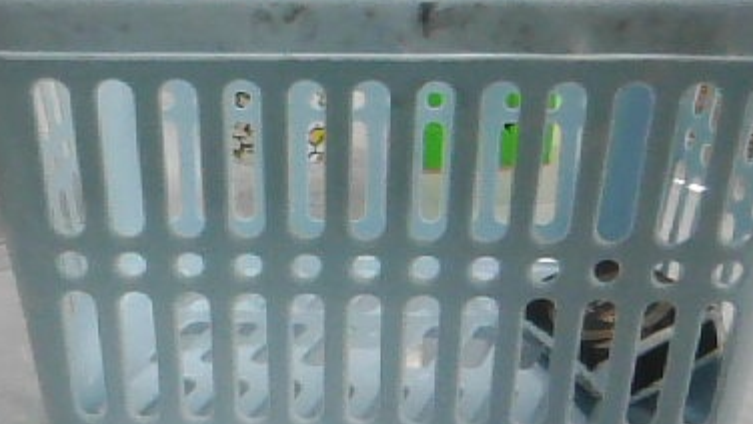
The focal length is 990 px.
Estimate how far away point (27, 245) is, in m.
0.323
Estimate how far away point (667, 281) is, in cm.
31.7
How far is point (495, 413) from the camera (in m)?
0.341
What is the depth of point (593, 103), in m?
0.287
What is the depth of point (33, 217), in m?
0.317
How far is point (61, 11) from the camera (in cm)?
26.3
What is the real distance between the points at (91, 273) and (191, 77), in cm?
7.6
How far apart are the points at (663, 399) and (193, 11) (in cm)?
20.6
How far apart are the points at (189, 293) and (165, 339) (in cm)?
2.1
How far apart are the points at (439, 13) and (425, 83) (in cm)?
3.1
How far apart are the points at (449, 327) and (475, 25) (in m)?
0.108
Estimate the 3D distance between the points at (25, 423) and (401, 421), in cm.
15.5
